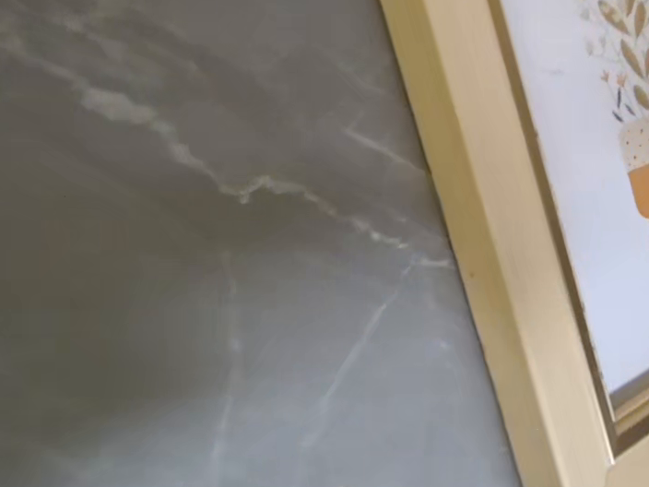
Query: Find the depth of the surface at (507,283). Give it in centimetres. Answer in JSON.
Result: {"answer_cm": 14.1}
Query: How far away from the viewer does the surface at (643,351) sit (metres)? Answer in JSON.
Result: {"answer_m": 0.162}
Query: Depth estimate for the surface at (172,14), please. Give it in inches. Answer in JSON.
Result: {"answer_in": 5.5}
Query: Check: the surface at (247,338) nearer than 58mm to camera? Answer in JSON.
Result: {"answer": false}
